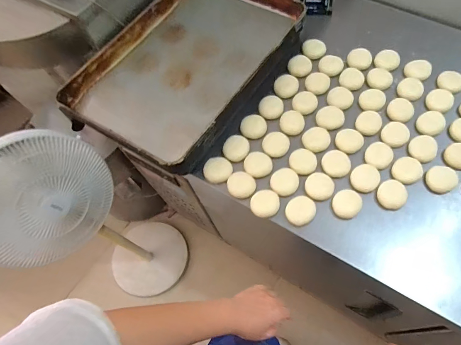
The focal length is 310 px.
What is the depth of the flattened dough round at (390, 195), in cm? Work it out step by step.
Endpoints: (376, 195), (408, 195)
Actual size ≈ 7.2 cm
Size in the image = 408 - 376 = 32 px
Depth = focal length * actual size / size in the image = 310 * 7.2 / 32 = 69.8 cm
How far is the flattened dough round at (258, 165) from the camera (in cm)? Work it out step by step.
Endpoints: (243, 165), (272, 165)
Actual size ≈ 7.1 cm
Size in the image = 272 - 243 = 29 px
Depth = focal length * actual size / size in the image = 310 * 7.1 / 29 = 75.9 cm
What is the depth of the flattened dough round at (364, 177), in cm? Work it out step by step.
Endpoints: (349, 178), (380, 178)
Actual size ≈ 7.2 cm
Size in the image = 380 - 349 = 31 px
Depth = focal length * actual size / size in the image = 310 * 7.2 / 31 = 72.0 cm
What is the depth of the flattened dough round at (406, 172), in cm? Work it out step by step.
Endpoints: (390, 171), (423, 171)
Actual size ≈ 7.6 cm
Size in the image = 423 - 390 = 33 px
Depth = focal length * actual size / size in the image = 310 * 7.6 / 33 = 71.4 cm
